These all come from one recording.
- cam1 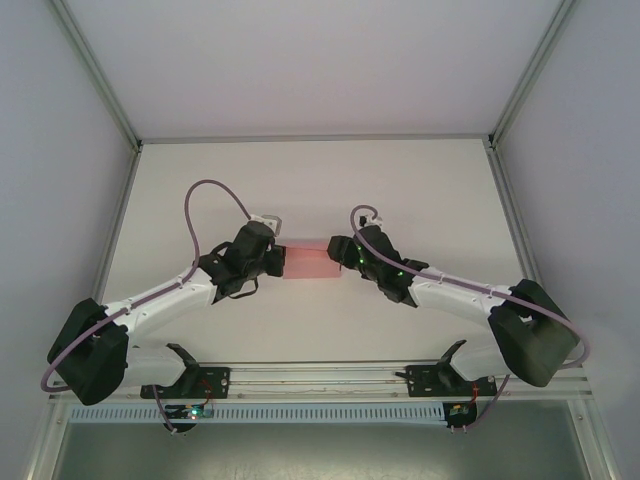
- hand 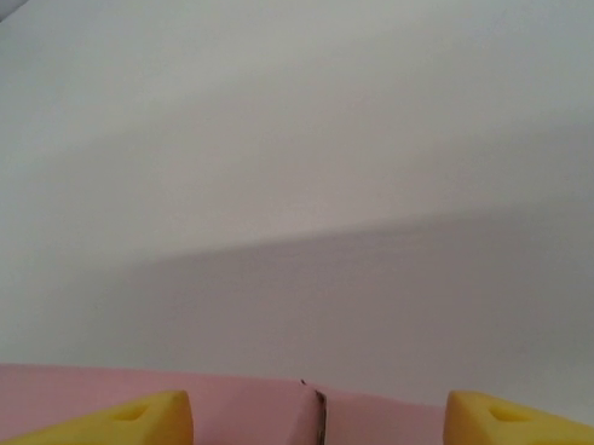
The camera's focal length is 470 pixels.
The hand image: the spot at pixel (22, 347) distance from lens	14 inches.
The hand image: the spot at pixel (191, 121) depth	13 inches.
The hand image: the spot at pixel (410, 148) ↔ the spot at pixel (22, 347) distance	13 inches.
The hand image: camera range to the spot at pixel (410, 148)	8 inches.
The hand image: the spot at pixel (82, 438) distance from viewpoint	3 inches.
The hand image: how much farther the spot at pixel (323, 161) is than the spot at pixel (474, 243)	2 inches.
